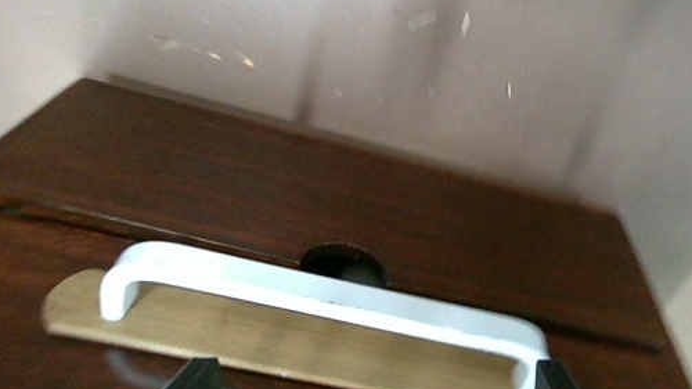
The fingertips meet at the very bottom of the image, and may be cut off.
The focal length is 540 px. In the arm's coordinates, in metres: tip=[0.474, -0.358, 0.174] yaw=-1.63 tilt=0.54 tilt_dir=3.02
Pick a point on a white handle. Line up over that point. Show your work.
White handle: at (325, 305)
Spot straight below the gripper: (385, 297)
Gap right in the picture ~ -0.021 m
Gap up in the picture ~ 0.000 m
Picture right, in the arm's axes = (cos(yaw), sin(yaw)) = (cos(-1.63), sin(-1.63)) = (-0.059, -0.998)
Picture up, in the arm's axes = (-sin(yaw), cos(yaw)) = (0.998, -0.059)
Move = gap right * picture right + gap up * picture up = -0.021 * (-0.059, -0.998) + 0.000 * (0.998, -0.059) = (0.001, 0.021) m
Target = tip + move = (0.474, -0.358) + (0.001, 0.021) = (0.475, -0.337) m
Distance to move = sqrt(0.001**2 + 0.021**2) = 0.021 m
Lined up before moving (within 0.02 m)? 0.021 >= 0.02, so no
